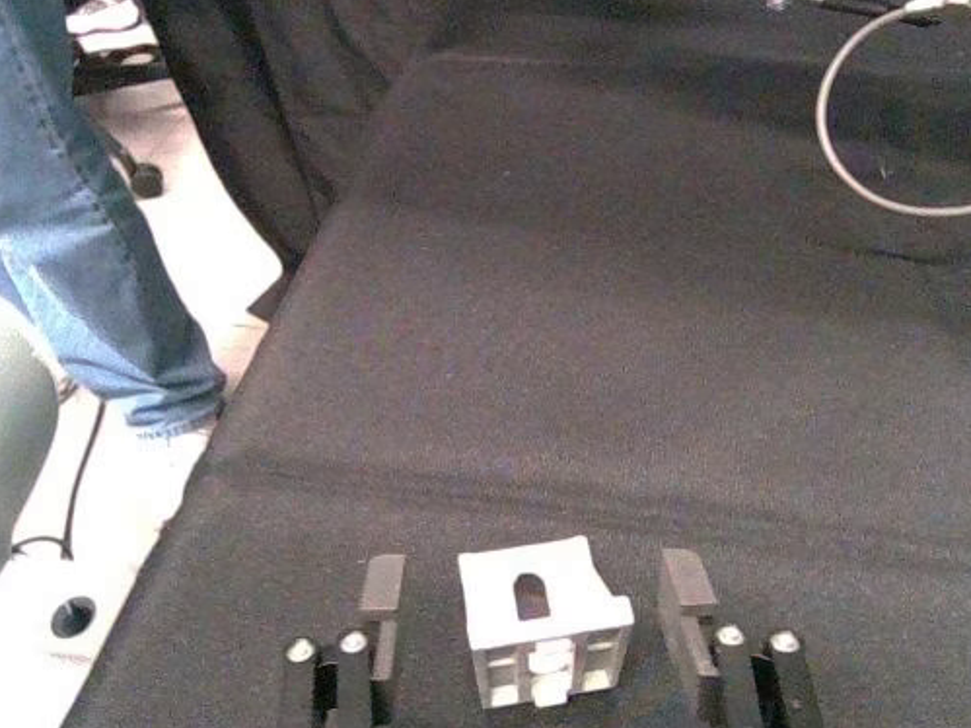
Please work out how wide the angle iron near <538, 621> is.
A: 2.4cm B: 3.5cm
B
